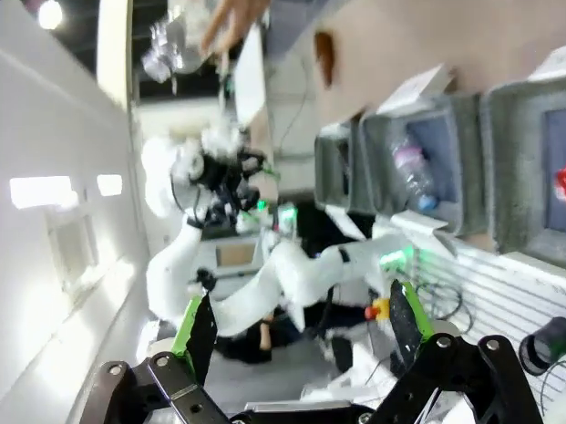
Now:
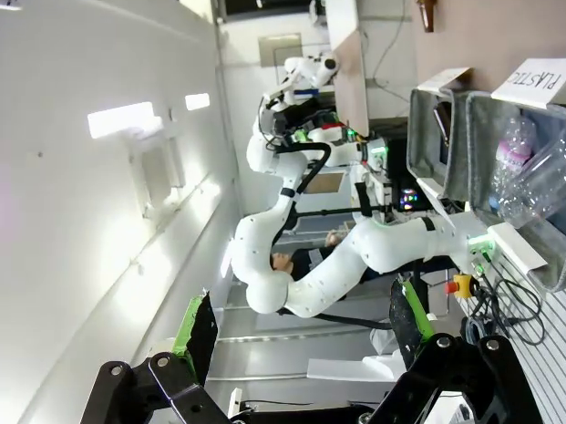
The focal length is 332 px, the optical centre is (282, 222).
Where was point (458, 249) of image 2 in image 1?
[372, 271]
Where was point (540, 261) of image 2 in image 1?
[440, 223]
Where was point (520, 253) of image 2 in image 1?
[423, 222]
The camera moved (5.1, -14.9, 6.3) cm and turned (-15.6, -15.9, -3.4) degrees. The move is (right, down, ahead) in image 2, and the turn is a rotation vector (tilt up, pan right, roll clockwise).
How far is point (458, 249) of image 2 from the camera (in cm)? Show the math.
Match in image 1: (372, 271)
Lens distortion: too large to triangulate
Depth by eye ~ 71.6 cm
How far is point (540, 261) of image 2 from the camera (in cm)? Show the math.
Match in image 1: (440, 223)
Lens distortion: too large to triangulate
Depth by eye ~ 31.5 cm
